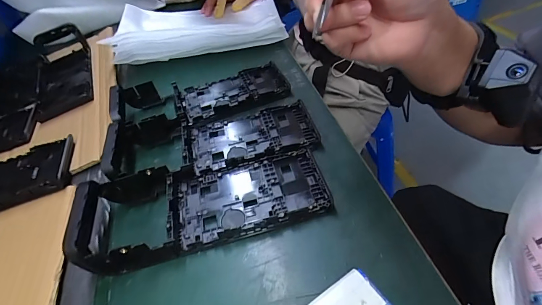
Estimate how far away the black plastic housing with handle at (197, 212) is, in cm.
28.5
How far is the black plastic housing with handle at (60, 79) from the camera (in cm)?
49.5
